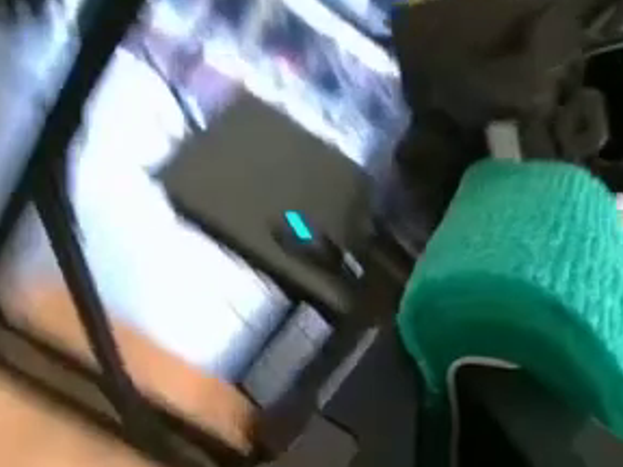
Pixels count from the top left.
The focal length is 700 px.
Looking through the camera, point (37, 347) is about 0.800 metres away.
The camera sees point (557, 1) at a depth of 0.181 metres.
The distance between the lens and point (89, 359) is 0.826 metres.
distance from point (217, 137) to point (557, 1) is roughly 0.982 metres
Relative to the camera, point (213, 364) sits at a depth of 0.937 metres.
